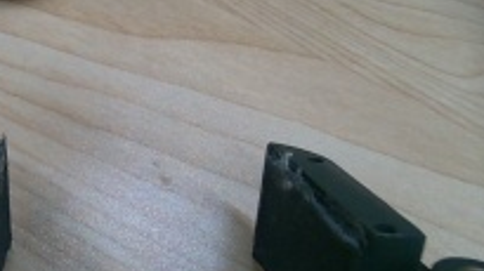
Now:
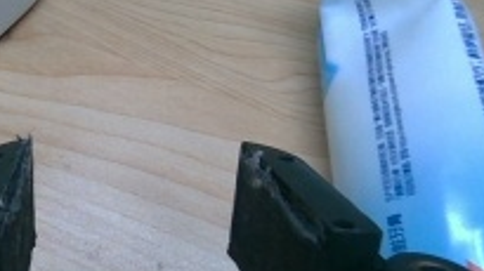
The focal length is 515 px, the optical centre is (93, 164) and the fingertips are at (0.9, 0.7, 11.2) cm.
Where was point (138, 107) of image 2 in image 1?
[267, 96]
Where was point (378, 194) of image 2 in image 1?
out of view
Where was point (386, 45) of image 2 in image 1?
out of view
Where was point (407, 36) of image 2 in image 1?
out of view
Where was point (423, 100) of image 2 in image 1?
out of view
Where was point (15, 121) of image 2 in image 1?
[88, 100]
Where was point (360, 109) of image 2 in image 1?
out of view
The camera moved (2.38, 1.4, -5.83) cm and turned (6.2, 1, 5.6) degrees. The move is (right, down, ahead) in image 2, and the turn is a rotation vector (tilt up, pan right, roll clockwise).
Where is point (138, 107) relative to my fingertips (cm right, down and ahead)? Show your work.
Same point in image 1: (267, 96)
Lens distortion: small
With the camera's turn undone = (267, 96) rotated by (-6.2, -1, -5.6) degrees = (251, 136)
Shift in x = 251 - 138 = 113 px
Pixels from centre = 251 - 93 = 158 px
Depth = (focal length · move right - pixels from centre · move ahead) / shift = (515 · 2.38 - 158 · (-5.83)) / 113 = (1225.7 - (-921.14)) / 113 = 2146.84 / 113 = 19.0 cm
Right of the camera = (x - centre x) · depth / focal length = (138 - 93) · 19.0 / 515 = 1.7 cm
Down from the camera = (y - centre y) · depth / focal length = (107 - 164) · 19.0 / 515 = -2.1 cm
Offset = (right, down, depth) - fingertips = (1.7, -2.1, 19.0) - (0.9, 0.7, 11.2) = (0.8, -2.8, 7.8) cm
Would closing now pinch that exact spot? no
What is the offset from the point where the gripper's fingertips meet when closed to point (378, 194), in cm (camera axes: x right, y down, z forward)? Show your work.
Same point in image 1: out of view, so can't triangulate
Depth by eye ≈ 13.0 cm
Right of the camera = (x - centre x) · depth / focal length = (378 - 93) · 13.0 / 515 = 7.2 cm
Down from the camera = (y - centre y) · depth / focal length = (194 - 164) · 13.0 / 515 = 0.8 cm
Offset = (right, down, depth) - fingertips = (7.2, 0.8, 13.0) - (0.9, 0.7, 11.2) = (6.3, 0.1, 1.8) cm
Would closing now pinch that exact spot? no
